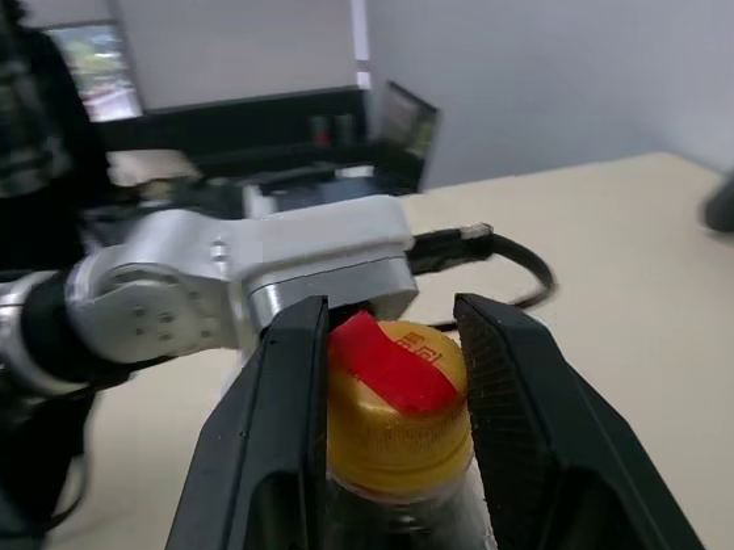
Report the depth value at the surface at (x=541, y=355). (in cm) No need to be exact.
~7 centimeters
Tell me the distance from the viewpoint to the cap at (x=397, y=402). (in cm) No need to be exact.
~9 centimeters
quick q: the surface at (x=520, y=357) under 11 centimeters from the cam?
yep
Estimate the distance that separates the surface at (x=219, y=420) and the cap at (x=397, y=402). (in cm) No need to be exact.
~3 centimeters
